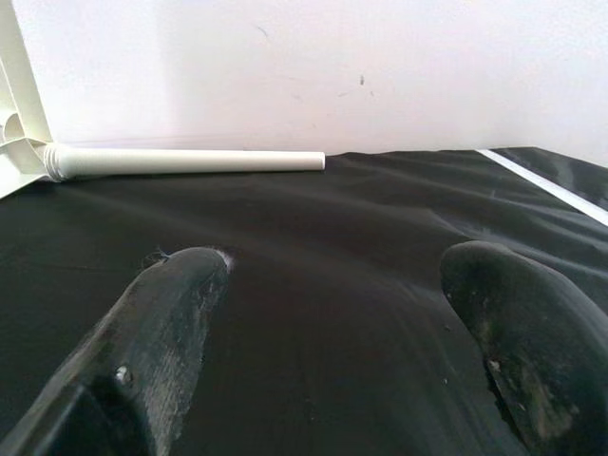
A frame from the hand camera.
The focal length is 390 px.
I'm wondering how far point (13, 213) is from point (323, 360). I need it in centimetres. Roughly 37.5 cm in a straight line.
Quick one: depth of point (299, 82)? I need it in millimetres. Close to 614 mm.
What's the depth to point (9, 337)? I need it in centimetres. 23.9 cm.
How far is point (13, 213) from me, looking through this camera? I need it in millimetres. The depth is 405 mm.
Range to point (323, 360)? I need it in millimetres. 232 mm or so.
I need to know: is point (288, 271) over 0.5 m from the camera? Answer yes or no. No
